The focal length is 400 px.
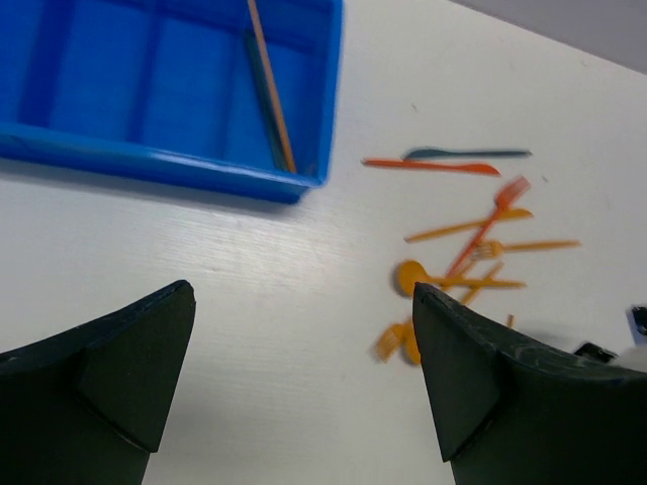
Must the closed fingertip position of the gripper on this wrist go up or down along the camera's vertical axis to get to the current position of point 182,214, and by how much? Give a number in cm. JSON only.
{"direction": "up", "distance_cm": 4.8}

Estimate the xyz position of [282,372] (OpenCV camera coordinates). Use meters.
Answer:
(-0.033, 0.127, 0.399)

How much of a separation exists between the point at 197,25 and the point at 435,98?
0.290 metres

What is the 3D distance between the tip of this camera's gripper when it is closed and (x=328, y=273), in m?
0.277

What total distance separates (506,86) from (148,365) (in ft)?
1.885

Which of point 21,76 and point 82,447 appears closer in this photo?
point 82,447

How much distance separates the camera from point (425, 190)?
472mm

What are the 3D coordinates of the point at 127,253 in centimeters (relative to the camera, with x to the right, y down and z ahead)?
(-17.8, 0.6, 37.5)

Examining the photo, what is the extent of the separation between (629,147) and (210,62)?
1.955 ft

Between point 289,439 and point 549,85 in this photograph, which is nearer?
point 289,439

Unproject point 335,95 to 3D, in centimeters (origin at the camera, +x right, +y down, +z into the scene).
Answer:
(1.8, -13.9, 36.5)

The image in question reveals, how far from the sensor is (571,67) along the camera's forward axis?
1.861 feet

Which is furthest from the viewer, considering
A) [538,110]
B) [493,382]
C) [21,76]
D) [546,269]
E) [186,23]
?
[538,110]

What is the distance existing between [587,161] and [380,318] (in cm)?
38.7

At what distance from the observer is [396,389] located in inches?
16.85

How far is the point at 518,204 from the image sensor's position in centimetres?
50.7

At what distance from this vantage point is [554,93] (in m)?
0.551

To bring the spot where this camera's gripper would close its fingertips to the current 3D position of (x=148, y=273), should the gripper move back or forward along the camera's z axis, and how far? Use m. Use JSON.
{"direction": "forward", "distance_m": 0.228}

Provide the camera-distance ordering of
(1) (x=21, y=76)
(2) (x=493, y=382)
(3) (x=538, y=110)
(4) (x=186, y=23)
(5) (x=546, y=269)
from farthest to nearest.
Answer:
(3) (x=538, y=110) > (5) (x=546, y=269) > (4) (x=186, y=23) > (1) (x=21, y=76) > (2) (x=493, y=382)

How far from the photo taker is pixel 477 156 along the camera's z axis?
1.641 ft

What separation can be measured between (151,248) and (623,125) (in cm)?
66.9

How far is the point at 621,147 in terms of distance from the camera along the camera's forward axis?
57.2 cm

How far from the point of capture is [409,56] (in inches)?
19.43

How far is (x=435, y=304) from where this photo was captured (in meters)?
0.120

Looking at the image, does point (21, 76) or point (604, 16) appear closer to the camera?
point (21, 76)

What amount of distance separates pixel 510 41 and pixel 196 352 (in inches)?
22.28

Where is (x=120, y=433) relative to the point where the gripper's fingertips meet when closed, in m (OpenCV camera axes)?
(-0.042, 0.029, -0.054)
